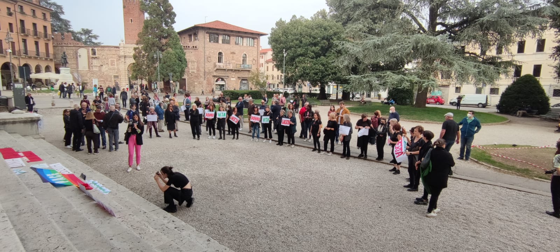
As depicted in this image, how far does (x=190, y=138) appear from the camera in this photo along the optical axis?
1366 centimetres

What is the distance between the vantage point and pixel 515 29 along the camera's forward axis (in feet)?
71.9

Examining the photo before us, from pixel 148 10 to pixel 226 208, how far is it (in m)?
47.9

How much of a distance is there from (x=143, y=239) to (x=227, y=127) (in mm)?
12071

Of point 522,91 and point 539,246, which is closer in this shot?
point 539,246

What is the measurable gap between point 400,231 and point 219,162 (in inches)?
240

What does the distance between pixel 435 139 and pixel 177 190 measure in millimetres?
12868

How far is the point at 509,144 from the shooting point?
13.5m

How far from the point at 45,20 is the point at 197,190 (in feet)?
212

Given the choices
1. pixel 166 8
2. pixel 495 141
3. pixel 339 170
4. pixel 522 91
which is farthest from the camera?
pixel 166 8

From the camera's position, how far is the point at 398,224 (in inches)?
217

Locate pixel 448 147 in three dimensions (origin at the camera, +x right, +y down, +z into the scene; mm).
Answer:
(5460, 707, 9258)

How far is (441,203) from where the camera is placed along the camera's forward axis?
6523mm

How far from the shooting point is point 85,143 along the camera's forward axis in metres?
12.2

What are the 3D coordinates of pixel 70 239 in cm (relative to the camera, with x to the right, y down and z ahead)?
(-276, 149, 378)

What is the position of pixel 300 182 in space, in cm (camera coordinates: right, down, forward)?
(57, 153, 778)

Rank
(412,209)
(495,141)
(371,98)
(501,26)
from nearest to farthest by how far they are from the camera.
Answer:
(412,209)
(495,141)
(501,26)
(371,98)

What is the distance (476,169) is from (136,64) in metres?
48.5

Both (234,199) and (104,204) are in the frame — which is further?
(234,199)

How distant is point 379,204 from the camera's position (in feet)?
21.1

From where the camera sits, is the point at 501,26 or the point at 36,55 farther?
the point at 36,55

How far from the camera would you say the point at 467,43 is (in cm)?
2367

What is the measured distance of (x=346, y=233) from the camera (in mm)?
5102
